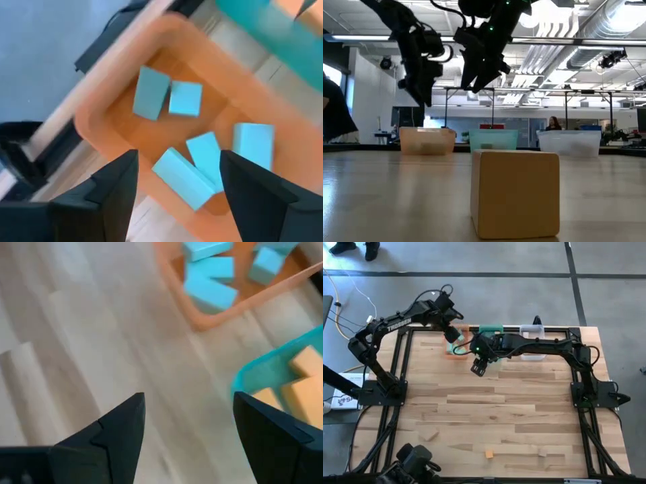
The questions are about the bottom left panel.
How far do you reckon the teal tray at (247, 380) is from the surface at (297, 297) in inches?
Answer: 5.4
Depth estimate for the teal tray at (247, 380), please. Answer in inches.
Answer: 10.4
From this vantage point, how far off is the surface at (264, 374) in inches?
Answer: 10.4
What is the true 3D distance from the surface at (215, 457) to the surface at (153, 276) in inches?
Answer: 9.5
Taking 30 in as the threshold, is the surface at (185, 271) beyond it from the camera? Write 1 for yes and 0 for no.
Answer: 0
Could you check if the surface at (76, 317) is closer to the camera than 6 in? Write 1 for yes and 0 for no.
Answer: 0
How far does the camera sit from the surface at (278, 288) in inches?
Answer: 10.2
